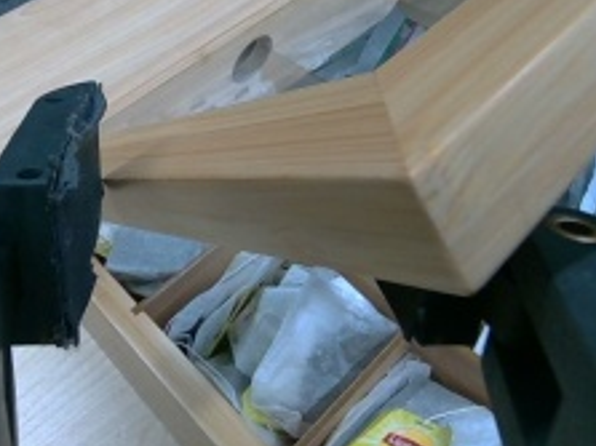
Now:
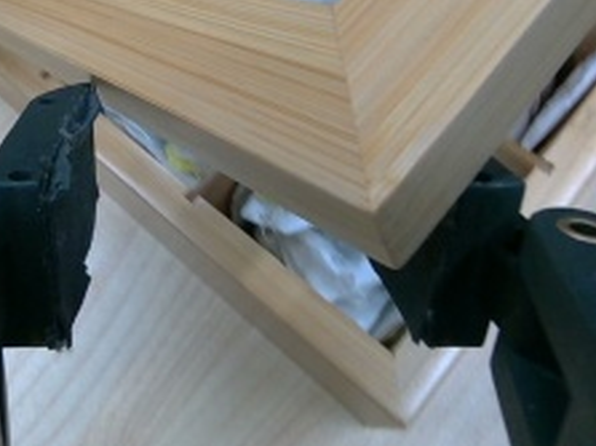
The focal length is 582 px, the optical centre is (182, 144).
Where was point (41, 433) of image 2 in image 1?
out of view
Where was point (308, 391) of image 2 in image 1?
out of view
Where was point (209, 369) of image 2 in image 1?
out of view
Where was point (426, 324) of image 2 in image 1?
on the gripper
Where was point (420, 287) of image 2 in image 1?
on the gripper
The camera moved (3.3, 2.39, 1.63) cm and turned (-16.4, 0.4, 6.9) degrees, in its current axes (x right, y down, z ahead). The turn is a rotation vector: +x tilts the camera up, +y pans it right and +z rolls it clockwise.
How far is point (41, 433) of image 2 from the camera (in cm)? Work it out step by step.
Match in image 1: out of view, so can't triangulate
Estimated depth: about 21.8 cm
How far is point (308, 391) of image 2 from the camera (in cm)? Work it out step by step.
Match in image 1: out of view, so can't triangulate
Estimated depth: about 20.9 cm
